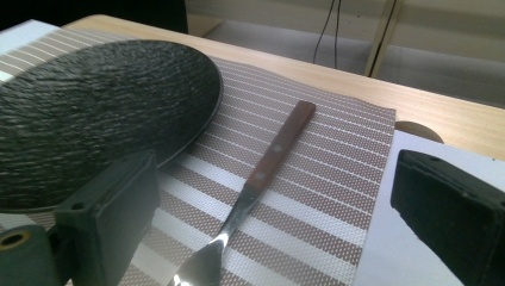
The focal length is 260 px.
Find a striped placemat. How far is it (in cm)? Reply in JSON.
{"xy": [297, 242], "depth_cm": 14.7}
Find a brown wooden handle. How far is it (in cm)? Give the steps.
Position in the image: (263, 173)
Endpoints: (273, 142), (289, 152)
Size in the image = sqrt((289 - 273)^2 + (152 - 142)^2) = 19 px
Actual size ≈ 1.4 cm
Depth = focal length * actual size / size in the image = 260 * 1.4 / 19 = 19.2 cm
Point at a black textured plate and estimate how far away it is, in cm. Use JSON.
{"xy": [122, 98], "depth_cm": 23.7}
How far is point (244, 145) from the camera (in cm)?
20.1
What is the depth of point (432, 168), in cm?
7.1
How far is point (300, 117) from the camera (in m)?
0.21
